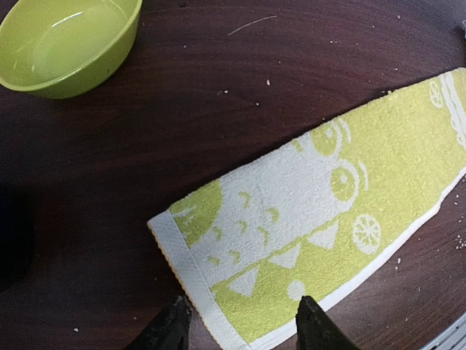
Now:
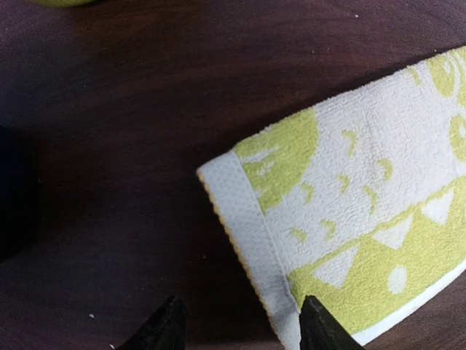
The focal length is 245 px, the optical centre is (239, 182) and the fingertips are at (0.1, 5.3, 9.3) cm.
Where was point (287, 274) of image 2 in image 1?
[209, 287]
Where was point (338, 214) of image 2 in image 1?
[240, 246]
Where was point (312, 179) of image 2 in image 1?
[219, 225]
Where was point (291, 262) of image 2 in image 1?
[211, 279]
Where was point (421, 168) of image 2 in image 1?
[304, 210]
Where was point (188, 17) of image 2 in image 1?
[139, 114]
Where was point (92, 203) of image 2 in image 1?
[76, 245]
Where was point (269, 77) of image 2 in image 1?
[192, 159]
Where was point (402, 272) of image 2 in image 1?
[299, 284]
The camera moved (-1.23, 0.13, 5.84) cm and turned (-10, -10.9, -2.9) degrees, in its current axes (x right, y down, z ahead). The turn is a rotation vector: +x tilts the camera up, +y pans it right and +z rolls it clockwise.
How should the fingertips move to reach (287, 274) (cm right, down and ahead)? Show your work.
Same point in image 1: (209, 287)
Lens distortion: too large to triangulate
Estimated depth ≈ 9.8 cm
Right of the camera ≈ 2.1 cm
Down from the camera ≈ 3.9 cm
Offset = (right, down, depth) − fingertips = (2.1, 3.9, 9.8) − (0.1, 5.3, 9.3) = (2.0, -1.4, 0.5) cm
Between the fingers? maybe
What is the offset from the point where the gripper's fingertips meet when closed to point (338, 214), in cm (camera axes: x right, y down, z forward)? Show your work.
Same point in image 1: (240, 246)
Lens distortion: small
Corrected for the turn = (240, 246) rotated by (10, 10.9, 2.9) degrees = (284, 204)
Disparity in x = 284 − 338 = -54 px
Pixels from centre = 284 − 239 = 45 px
Depth = (focal length × move right − pixels from centre × move ahead) / disparity = (245 × (-1.23) − 45 × 5.84) / (-54) = (-301.35 − 262.8) / (-54) = -564.15 / (-54) = 10.4 cm
Right of the camera ≈ 4.5 cm
Down from the camera ≈ 1.4 cm
Offset = (right, down, depth) − fingertips = (4.5, 1.4, 10.4) − (0.1, 5.3, 9.3) = (4.4, -3.9, 1.1) cm
Between the fingers? no
